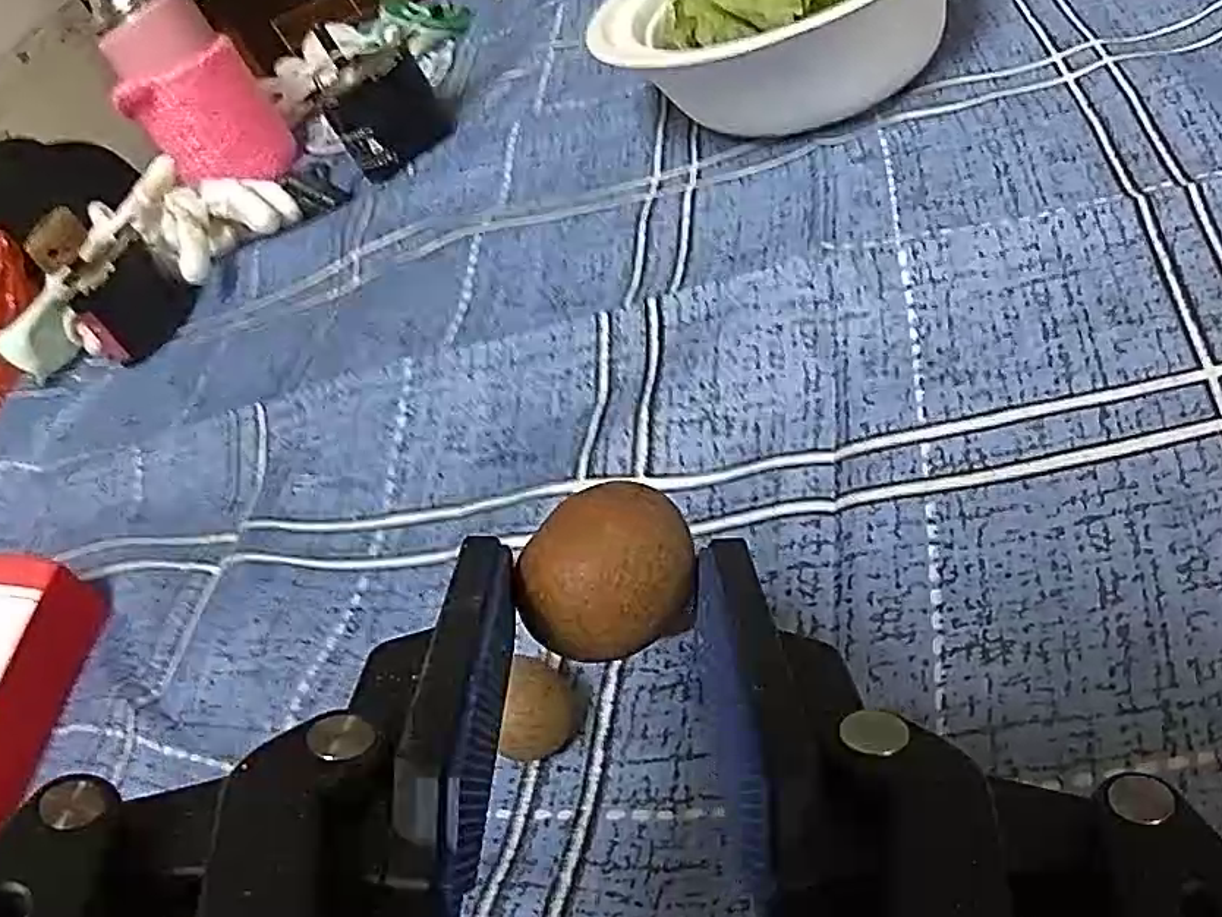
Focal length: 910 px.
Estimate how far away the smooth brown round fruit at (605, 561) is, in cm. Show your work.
True size: about 2.5 cm
Edges: (605, 482), (605, 659)
Size in the image = 659 - 482 = 177 px
Depth = focal length * true size / size in the image = 910 * 2.5 / 177 = 12.9 cm
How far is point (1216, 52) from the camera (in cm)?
23.1
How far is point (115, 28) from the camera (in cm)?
47.9
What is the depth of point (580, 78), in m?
0.425
